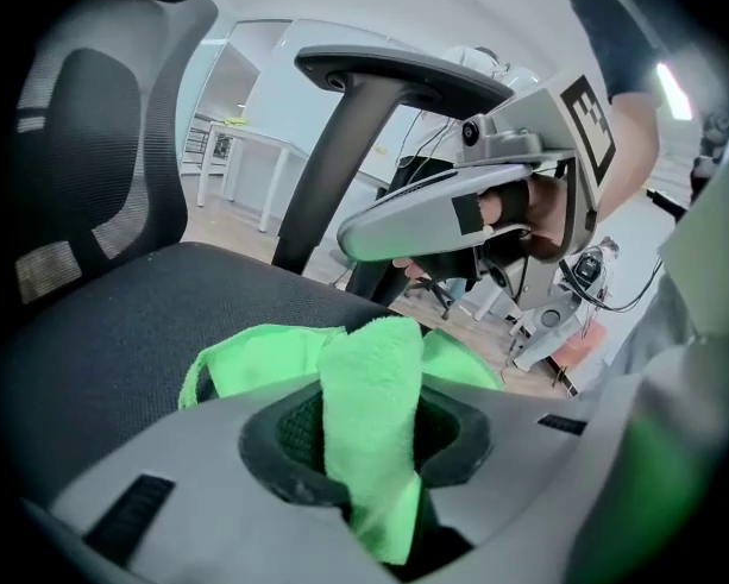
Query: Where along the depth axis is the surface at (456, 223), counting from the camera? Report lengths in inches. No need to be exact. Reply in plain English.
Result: It's 3 inches away.
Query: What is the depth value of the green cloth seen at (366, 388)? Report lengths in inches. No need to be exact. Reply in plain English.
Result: I'd estimate 3 inches.
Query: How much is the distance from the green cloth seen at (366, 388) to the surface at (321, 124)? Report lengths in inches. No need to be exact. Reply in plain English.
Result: About 91 inches apart.
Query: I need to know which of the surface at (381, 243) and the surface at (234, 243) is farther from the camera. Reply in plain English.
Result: The surface at (234, 243).
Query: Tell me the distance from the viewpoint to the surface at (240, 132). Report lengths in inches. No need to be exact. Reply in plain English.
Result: Depth: 38 inches.
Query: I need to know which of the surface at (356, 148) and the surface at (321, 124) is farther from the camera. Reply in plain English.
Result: The more distant is the surface at (321, 124).
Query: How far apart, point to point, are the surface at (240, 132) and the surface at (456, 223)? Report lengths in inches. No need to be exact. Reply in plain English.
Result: About 72 inches.
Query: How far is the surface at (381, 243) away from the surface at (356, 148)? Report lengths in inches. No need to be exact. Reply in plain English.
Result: My estimate is 6 inches.
